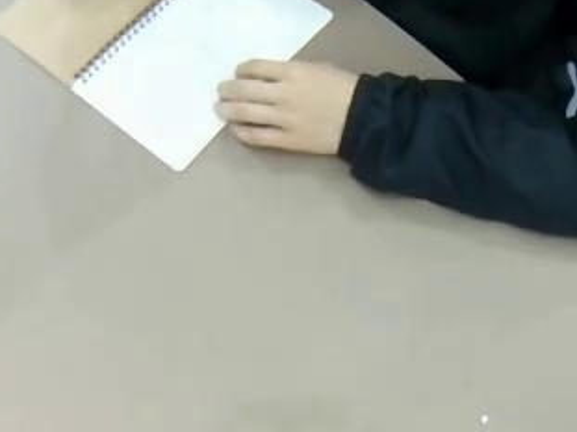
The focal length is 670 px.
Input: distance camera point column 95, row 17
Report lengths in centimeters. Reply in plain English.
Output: The z-distance from the camera to point column 95, row 17 is 62.9 cm.
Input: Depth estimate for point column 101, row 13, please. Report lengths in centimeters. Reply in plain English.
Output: From where the picture was taken, point column 101, row 13 is about 63.1 cm away.
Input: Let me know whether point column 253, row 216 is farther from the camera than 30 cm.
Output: yes
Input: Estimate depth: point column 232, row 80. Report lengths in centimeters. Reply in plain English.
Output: Looking through the camera, point column 232, row 80 is about 55.0 cm away.
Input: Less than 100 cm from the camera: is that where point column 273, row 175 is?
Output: yes
